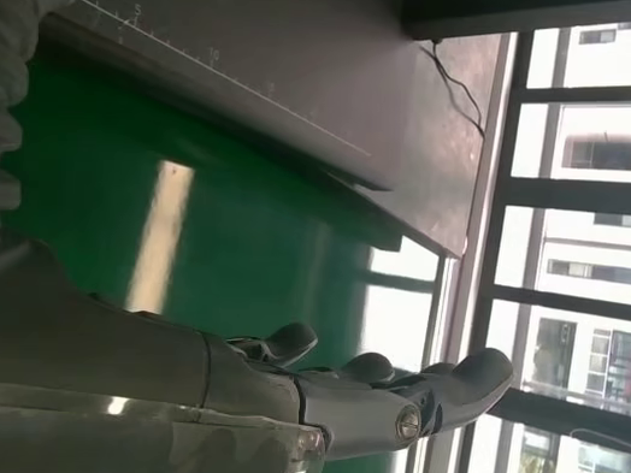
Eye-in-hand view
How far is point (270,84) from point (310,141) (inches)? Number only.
2.1
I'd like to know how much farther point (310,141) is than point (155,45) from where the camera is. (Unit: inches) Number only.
4.0
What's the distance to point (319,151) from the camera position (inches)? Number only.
14.7
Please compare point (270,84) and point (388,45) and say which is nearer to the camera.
point (270,84)
